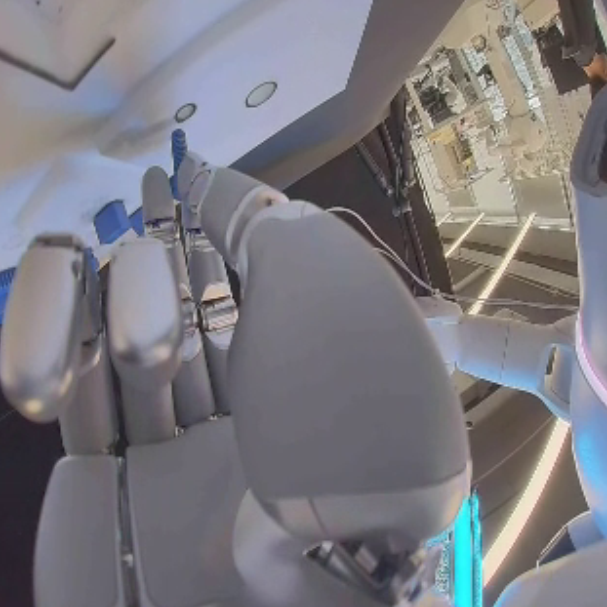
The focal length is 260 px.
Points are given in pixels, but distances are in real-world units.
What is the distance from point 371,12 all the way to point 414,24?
0.080 metres

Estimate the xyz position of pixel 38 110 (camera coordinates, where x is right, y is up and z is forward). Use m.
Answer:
(-0.090, 0.051, 0.049)

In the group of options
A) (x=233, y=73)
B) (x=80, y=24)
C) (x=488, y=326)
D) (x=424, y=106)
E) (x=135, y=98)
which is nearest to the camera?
(x=80, y=24)

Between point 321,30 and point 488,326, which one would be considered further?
point 488,326

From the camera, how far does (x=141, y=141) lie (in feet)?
0.349

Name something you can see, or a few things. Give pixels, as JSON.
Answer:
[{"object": "thin blue peg", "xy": [178, 153]}]

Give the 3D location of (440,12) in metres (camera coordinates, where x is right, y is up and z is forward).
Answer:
(0.132, 0.196, 0.159)

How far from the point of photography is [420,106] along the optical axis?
2582 millimetres

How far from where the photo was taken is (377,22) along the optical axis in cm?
13.4

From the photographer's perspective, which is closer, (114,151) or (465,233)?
(114,151)

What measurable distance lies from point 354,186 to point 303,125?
0.429 m

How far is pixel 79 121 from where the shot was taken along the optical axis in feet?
0.222

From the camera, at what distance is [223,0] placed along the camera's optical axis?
0.062 m

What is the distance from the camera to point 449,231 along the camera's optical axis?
4045 millimetres

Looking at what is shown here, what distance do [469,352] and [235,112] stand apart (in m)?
0.456

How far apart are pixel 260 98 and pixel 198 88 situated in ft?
0.177

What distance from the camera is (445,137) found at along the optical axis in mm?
2642

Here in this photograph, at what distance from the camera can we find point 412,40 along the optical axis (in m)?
0.190
